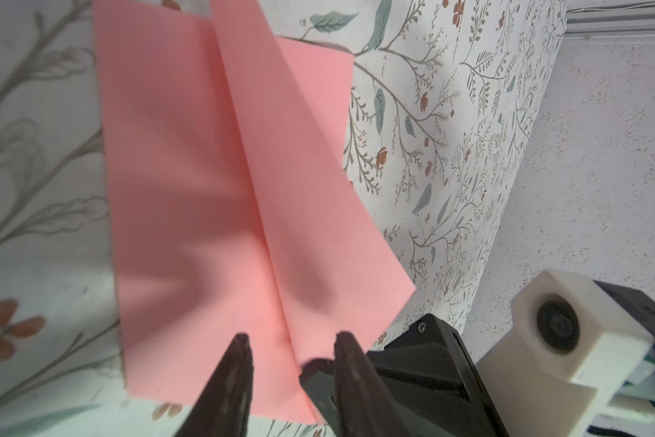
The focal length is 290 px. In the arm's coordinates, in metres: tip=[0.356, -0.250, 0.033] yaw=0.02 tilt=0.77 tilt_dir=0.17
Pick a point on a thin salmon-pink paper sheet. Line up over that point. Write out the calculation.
Thin salmon-pink paper sheet: at (252, 248)
Going straight down, the gripper lands at: (238, 299)
Gap right in the image ≈ 0.007 m
Gap up in the image ≈ 0.018 m
Image right, in the arm's axes = (cos(yaw), sin(yaw)) = (cos(0.02), sin(0.02)) = (1.000, 0.020)
Image up, in the arm's axes = (-sin(yaw), cos(yaw)) = (-0.020, 1.000)
Move = gap right × image right + gap up × image up = 0.007 × (1.000, 0.020) + 0.018 × (-0.020, 1.000) = (0.007, 0.018) m
New position = tip + move = (0.356, -0.250) + (0.007, 0.018) = (0.363, -0.232) m
Distance to move = √(0.007² + 0.018²) = 0.019 m
Lined up to begin with (within 0.02 m)? 0.019 < 0.02, so yes
